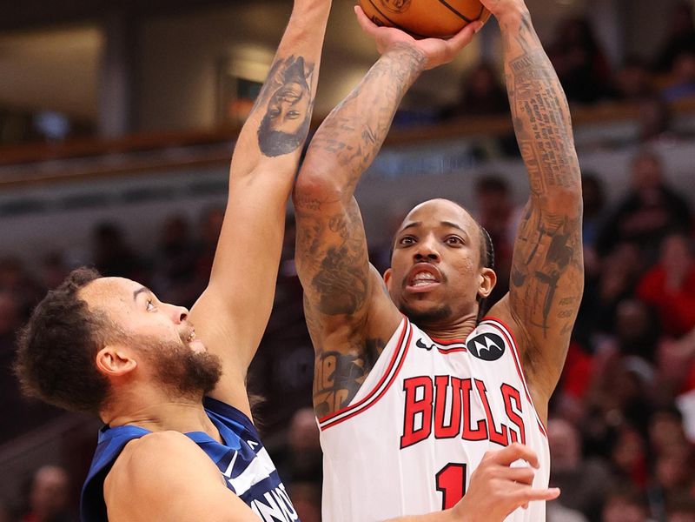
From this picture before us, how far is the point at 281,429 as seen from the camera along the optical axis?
15477mm

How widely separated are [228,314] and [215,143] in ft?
50.7

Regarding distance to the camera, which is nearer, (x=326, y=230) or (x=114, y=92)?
(x=326, y=230)

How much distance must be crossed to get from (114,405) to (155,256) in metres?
14.4

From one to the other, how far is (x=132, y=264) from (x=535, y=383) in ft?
42.3

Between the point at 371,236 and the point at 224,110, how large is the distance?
26.7 feet

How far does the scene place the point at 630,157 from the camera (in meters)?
17.2

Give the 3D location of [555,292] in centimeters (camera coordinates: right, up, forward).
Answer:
(61, -9, 666)

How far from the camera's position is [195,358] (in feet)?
18.0

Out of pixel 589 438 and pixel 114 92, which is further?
pixel 114 92

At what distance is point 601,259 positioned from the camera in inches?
593

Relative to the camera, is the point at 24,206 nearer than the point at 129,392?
No

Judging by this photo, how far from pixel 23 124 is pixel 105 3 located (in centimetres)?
257

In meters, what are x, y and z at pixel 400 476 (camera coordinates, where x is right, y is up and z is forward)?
(0.14, -0.57, 5.93)

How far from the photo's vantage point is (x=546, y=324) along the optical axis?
670 centimetres

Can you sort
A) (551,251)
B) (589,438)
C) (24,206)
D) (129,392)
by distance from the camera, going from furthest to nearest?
(24,206), (589,438), (551,251), (129,392)

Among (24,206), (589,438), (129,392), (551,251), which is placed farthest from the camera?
(24,206)

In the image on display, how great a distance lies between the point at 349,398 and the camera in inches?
245

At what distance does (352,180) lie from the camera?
20.4ft

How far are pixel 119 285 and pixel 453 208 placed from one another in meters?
1.53

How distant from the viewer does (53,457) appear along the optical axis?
16.6 meters

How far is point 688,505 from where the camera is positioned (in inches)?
430

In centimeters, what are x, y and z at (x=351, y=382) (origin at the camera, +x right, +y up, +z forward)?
(1, -34, 626)
